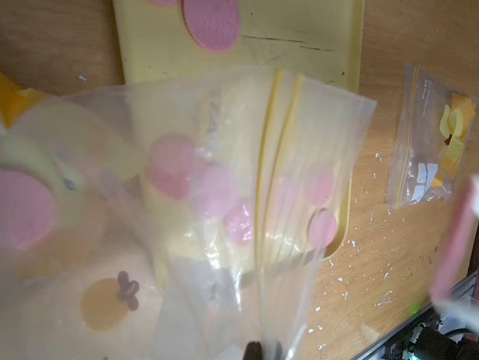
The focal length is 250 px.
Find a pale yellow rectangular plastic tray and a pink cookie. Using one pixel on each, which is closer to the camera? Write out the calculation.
Pale yellow rectangular plastic tray: pixel (300, 28), depth ≈ 22.4 cm
Pink cookie: pixel (210, 8), depth ≈ 17.8 cm
Comparison: 17.8 < 22.4
Closer: pink cookie
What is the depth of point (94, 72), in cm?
15.1
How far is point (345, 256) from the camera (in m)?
0.34
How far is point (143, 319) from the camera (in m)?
0.18
